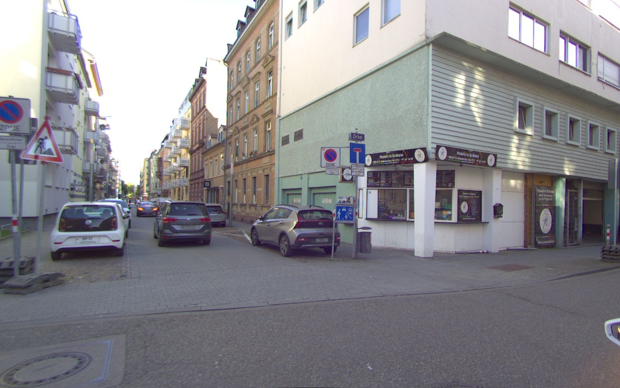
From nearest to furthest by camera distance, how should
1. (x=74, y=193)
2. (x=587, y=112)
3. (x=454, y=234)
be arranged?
(x=454, y=234) < (x=587, y=112) < (x=74, y=193)

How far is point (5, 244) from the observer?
10219mm

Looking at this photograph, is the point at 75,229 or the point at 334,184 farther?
the point at 334,184

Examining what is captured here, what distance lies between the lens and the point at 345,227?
13016 millimetres

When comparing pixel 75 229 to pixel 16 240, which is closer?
pixel 75 229

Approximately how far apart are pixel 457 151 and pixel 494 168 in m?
2.54

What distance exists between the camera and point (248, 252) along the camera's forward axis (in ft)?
32.5

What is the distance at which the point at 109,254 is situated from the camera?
29.4 ft

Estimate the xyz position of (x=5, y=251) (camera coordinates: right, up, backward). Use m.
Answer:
(-8.88, -1.52, -9.21)

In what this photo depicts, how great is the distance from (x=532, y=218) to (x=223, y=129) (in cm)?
2641

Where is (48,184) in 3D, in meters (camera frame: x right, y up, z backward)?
(-14.27, 0.59, -17.22)

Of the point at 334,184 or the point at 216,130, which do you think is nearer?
the point at 334,184

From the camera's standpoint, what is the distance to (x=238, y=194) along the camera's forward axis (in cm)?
2556

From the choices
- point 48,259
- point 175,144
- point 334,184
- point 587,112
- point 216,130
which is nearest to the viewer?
point 48,259

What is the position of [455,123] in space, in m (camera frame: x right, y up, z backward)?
(4.59, 2.24, -10.19)

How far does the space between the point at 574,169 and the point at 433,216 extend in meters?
7.98

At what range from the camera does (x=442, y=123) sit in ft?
32.3

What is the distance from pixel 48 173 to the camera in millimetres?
17396

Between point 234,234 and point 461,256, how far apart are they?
31.4 feet

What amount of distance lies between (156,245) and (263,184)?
10.8m

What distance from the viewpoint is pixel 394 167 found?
1168 centimetres

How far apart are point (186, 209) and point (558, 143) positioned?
15.1m

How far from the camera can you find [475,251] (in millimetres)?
11139
